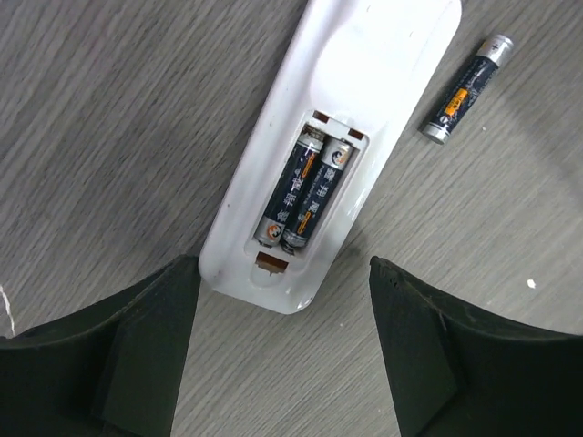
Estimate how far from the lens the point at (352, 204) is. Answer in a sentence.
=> I'd estimate 0.132 m.
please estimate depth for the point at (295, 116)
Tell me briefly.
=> Roughly 0.118 m.
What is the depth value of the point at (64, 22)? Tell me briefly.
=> 0.119 m.
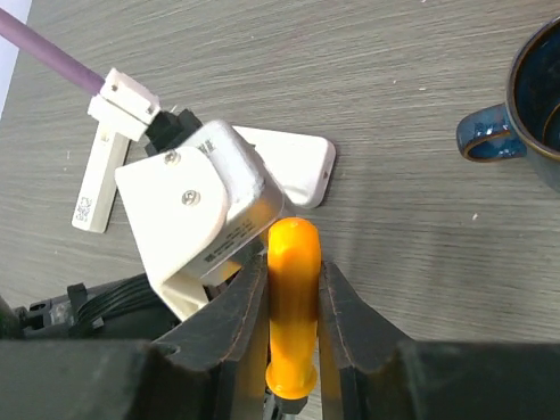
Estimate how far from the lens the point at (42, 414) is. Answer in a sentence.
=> I'd estimate 0.031 m.
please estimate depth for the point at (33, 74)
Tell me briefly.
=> Roughly 0.667 m.
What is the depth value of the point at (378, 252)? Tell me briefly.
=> 0.277 m.
